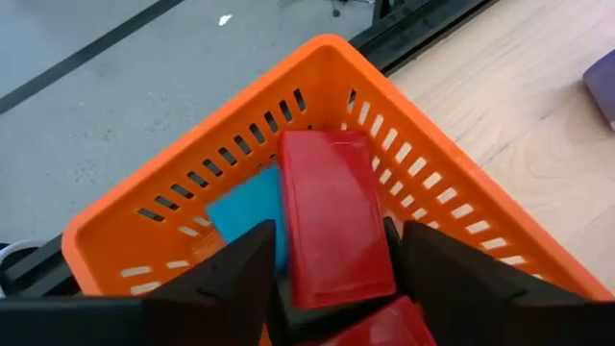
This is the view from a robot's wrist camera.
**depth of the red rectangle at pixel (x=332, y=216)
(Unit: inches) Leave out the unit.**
4.1

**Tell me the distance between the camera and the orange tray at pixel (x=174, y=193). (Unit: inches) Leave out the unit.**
4.3

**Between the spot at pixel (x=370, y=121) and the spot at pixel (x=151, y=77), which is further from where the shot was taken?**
spot at pixel (x=151, y=77)

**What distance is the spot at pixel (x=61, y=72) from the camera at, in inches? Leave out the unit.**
48.6

